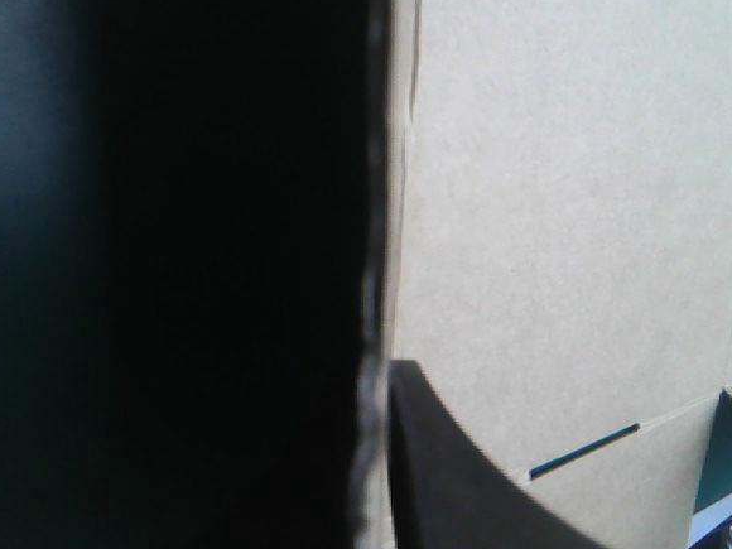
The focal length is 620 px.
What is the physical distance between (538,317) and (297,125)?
98 mm

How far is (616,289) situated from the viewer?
204 mm

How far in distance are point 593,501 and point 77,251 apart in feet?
0.649

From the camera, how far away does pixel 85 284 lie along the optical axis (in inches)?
4.29

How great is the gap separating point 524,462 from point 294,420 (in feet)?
0.299

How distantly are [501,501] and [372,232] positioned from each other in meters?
0.079

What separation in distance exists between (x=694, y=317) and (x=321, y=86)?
182mm

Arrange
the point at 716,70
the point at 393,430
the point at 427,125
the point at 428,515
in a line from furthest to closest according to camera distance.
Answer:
the point at 716,70 → the point at 427,125 → the point at 393,430 → the point at 428,515

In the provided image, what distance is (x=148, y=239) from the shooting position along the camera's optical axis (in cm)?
11.3

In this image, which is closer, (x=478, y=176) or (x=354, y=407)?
(x=354, y=407)

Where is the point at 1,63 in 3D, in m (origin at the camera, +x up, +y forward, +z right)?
(0.032, 0.094, -0.055)

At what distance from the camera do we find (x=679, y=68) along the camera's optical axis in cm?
19.3

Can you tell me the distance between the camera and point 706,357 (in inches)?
9.88

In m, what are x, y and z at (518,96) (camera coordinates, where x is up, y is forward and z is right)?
(0.045, 0.157, 0.039)

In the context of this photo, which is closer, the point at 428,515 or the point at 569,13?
the point at 428,515

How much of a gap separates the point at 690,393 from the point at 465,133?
0.543 ft

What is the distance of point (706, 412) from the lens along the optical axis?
0.863ft

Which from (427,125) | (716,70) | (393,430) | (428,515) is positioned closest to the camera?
(428,515)

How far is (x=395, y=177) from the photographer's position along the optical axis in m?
0.142

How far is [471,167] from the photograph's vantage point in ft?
0.506

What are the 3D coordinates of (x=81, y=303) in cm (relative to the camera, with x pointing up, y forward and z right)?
(-0.5, 11.0, -4.9)

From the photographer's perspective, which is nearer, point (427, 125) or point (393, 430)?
point (393, 430)

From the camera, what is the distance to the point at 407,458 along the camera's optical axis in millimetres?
84
